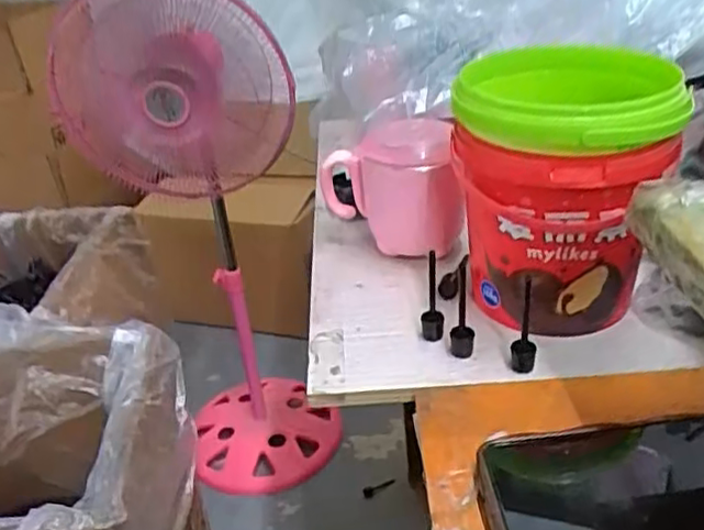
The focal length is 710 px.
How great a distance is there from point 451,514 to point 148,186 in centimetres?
87.2

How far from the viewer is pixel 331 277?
0.542 m

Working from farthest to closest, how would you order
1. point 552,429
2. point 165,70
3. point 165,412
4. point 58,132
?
point 58,132 > point 165,70 > point 165,412 > point 552,429

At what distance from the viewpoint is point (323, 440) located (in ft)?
4.457

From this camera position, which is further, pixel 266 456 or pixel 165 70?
pixel 266 456

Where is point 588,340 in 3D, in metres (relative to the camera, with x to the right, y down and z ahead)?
(0.152, 0.048, 0.457)

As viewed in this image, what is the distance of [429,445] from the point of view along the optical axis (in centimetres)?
38.5

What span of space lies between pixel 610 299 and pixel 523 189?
0.331 feet

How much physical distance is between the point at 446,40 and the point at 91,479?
0.589m

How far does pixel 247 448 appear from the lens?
53.21 inches

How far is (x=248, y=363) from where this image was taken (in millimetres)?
1305

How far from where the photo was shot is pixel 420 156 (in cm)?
49.4

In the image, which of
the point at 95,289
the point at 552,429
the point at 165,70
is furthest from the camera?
the point at 95,289

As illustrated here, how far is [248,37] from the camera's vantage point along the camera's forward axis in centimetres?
92.8

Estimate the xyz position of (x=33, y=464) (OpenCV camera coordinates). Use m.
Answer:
(-0.429, 0.269, 0.958)

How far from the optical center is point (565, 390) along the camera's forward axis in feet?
1.333

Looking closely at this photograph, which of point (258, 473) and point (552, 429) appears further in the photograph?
point (258, 473)

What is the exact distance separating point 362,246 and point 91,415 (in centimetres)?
53.9

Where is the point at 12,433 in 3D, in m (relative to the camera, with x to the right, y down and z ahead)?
(-0.440, 0.219, 0.923)

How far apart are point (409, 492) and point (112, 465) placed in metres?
0.646

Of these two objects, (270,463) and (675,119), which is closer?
(675,119)

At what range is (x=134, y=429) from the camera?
2.520 ft

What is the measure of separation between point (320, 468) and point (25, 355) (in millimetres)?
597
